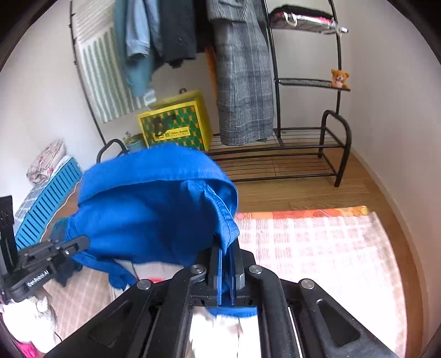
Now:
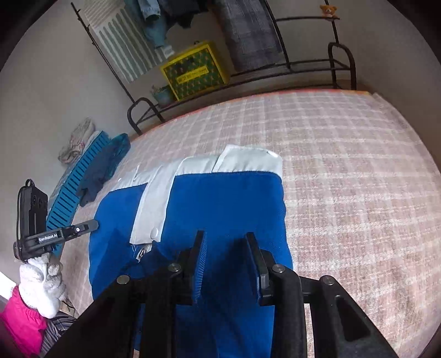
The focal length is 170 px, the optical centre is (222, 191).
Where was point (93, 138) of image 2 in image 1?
[62, 163]
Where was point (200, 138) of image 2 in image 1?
hidden
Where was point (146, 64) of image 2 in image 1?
[123, 106]
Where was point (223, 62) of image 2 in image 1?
[208, 121]
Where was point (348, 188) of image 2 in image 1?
out of view
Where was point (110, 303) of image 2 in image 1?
on the gripper
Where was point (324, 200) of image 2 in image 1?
out of view
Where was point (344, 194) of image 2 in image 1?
out of view
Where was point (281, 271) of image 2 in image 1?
on the gripper
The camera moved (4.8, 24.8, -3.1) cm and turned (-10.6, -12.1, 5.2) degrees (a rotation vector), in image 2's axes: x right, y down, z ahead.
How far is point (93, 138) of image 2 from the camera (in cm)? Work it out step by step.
Match in image 1: (62, 163)
Lens distortion: too large to triangulate
Depth ≈ 163.8 cm
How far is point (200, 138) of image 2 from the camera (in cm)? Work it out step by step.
Match in image 1: hidden, so can't triangulate
Depth ≈ 36.6 cm
